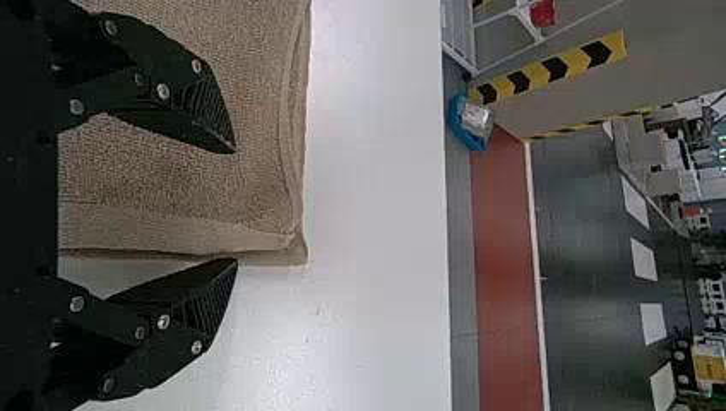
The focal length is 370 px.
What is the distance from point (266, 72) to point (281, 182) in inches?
2.75

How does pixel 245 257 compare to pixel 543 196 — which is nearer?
pixel 245 257

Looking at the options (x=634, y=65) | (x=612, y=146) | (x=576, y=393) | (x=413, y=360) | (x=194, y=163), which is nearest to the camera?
(x=194, y=163)

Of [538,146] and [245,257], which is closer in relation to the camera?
[245,257]

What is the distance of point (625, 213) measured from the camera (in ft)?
18.338

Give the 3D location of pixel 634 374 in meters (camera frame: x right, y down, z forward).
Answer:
(3.214, 2.059, 4.451)

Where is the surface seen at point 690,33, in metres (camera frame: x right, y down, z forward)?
(1.398, -0.740, 1.602)

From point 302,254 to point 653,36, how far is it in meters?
2.071

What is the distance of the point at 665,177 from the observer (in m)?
6.563

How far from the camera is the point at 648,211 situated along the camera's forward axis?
7247mm

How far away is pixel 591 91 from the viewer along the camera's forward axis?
6.778 ft

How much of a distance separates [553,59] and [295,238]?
82.34 inches

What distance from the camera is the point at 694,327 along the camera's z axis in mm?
9342

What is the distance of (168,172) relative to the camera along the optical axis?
188mm

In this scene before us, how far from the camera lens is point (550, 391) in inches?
99.54

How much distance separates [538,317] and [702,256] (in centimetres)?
1226.1

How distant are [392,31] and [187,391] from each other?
33.9 centimetres

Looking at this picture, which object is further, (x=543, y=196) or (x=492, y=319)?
(x=543, y=196)

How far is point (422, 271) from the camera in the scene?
337mm

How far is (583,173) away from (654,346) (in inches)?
141.33

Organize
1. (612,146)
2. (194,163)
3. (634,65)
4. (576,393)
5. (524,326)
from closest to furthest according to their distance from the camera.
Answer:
(194,163)
(634,65)
(524,326)
(576,393)
(612,146)

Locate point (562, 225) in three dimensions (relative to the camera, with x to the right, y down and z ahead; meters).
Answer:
(1.707, 0.187, 3.257)

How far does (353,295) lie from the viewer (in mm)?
274
